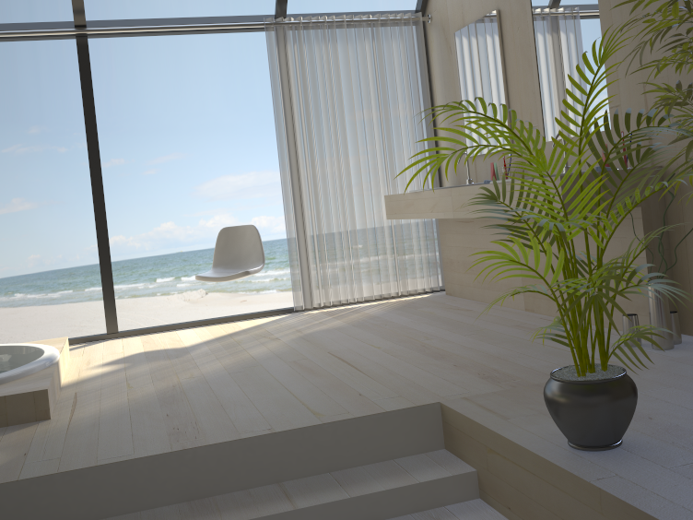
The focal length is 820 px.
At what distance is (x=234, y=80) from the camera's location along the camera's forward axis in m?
15.8

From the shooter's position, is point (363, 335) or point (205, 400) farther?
point (363, 335)

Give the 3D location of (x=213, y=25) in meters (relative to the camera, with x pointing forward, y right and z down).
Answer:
(5.54, -0.92, -1.61)

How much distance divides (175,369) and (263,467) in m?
1.52

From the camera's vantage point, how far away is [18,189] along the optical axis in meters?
14.8

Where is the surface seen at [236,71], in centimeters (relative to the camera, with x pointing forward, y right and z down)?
(1575, -215, -368)

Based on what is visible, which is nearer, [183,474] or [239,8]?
[183,474]

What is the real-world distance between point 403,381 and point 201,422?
840mm

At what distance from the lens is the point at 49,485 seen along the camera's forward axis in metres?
2.64

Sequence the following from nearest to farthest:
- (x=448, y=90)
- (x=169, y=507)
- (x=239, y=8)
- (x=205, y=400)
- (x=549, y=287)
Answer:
(x=549, y=287) < (x=169, y=507) < (x=205, y=400) < (x=448, y=90) < (x=239, y=8)

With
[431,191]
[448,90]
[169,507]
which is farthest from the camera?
[448,90]

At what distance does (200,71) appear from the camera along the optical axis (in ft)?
51.3

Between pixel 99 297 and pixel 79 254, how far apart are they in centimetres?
87

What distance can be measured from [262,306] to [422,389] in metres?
13.0

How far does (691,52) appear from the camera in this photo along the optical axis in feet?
8.45

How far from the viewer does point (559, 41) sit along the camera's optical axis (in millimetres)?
4365

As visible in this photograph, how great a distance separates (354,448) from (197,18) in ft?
12.4

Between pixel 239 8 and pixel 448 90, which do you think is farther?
pixel 239 8

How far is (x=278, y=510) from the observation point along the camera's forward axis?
2.60m

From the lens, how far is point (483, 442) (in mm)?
2676

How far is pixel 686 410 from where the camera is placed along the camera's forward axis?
2576mm

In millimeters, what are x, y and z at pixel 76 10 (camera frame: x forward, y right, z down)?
(5327, -1784, -1649)

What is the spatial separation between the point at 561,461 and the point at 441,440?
808 millimetres
